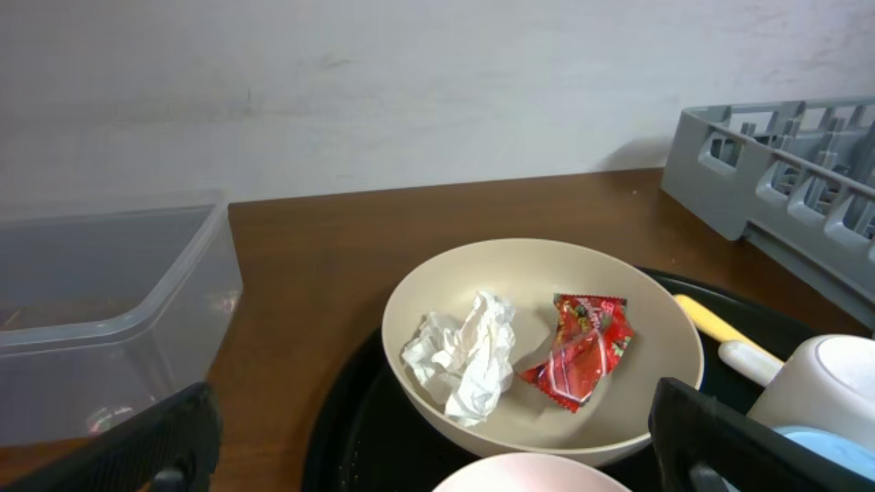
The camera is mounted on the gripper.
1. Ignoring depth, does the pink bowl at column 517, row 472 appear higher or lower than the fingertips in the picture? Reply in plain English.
In the picture, the pink bowl at column 517, row 472 appears lower than the fingertips.
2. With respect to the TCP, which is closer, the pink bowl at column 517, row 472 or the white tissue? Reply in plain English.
It would be the pink bowl.
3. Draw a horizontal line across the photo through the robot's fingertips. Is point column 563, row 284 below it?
No.
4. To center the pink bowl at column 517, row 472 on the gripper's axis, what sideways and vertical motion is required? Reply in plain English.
Go 39 mm right and 123 mm down.
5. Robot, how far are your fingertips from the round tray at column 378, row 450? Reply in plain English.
I estimate 199 mm.
